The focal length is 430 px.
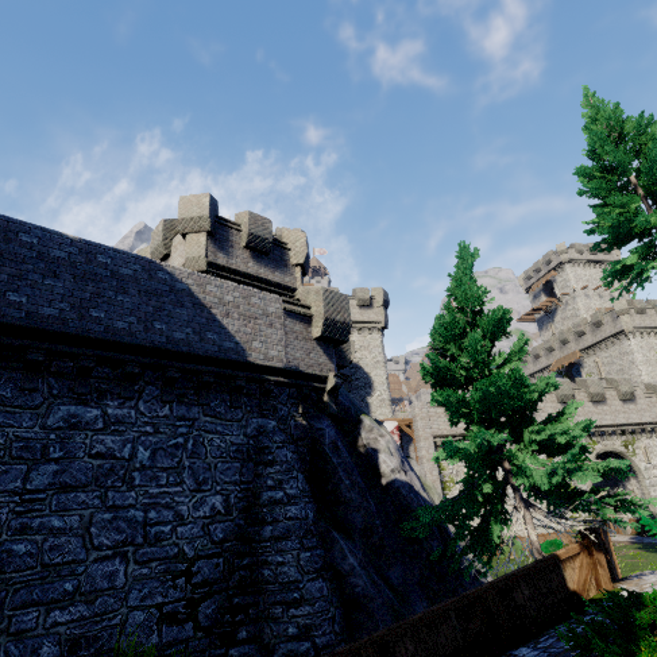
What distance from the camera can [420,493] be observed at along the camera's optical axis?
14.5 m

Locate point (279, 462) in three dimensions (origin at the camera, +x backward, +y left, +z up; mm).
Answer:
(-12337, 1380, -3833)

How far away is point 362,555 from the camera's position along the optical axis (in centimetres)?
1167

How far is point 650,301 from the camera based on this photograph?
5137 cm

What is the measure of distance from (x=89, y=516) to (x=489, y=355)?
1154 cm

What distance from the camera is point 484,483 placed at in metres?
11.4

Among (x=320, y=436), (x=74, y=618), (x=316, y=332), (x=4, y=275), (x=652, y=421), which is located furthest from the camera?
(x=652, y=421)

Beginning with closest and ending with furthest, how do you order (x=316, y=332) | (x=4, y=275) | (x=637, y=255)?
1. (x=4, y=275)
2. (x=316, y=332)
3. (x=637, y=255)

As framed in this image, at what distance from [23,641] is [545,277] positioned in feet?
248

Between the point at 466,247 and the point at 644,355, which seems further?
the point at 644,355

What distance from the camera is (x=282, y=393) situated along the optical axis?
1392 cm

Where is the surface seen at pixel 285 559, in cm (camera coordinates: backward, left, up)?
(-1082, 108, -583)

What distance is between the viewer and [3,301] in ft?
30.4

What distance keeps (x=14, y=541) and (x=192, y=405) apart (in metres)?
4.59

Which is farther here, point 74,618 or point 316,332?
point 316,332

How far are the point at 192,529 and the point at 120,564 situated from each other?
1704 mm

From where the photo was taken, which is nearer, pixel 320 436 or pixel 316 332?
pixel 320 436

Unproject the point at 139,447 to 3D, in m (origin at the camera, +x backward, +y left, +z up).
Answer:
(-10.49, 4.56, -2.88)

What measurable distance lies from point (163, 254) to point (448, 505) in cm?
1595

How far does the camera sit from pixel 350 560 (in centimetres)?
1132

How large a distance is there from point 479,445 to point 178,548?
793 cm

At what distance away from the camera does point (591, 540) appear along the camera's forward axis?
1009 centimetres

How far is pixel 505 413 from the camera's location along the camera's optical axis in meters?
12.0
